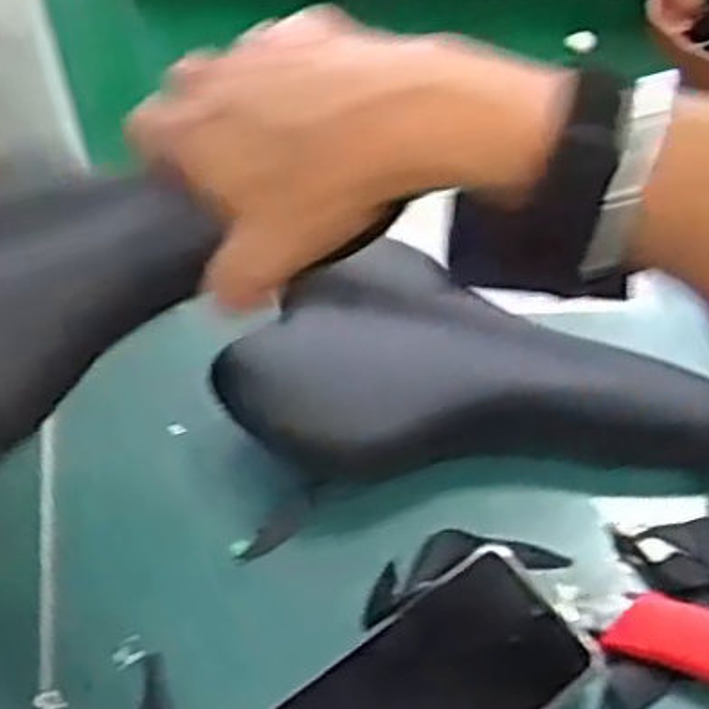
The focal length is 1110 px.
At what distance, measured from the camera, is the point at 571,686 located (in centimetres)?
47.6

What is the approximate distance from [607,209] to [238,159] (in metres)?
0.11

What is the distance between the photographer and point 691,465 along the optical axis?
1.839ft

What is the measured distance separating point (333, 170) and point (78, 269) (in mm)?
121

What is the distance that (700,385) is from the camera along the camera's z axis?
564mm

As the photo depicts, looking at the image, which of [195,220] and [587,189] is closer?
[587,189]

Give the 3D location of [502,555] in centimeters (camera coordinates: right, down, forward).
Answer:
(6.9, 9.3, 50.6)

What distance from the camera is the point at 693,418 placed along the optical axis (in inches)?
22.21

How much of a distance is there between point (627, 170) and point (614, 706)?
0.27 m

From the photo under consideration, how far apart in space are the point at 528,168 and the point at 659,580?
0.917ft

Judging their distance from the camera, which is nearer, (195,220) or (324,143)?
(324,143)

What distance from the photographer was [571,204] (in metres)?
0.32

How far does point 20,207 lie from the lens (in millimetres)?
460

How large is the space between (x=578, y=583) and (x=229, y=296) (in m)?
0.25

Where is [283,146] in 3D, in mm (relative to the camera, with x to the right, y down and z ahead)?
(-21, -63, 338)

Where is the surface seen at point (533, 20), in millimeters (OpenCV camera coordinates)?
(147, -273, 897)

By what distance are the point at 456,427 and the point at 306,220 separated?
0.26m

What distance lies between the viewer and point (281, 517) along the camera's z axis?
54.1 cm

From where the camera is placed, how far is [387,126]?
327 mm

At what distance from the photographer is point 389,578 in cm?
51.9
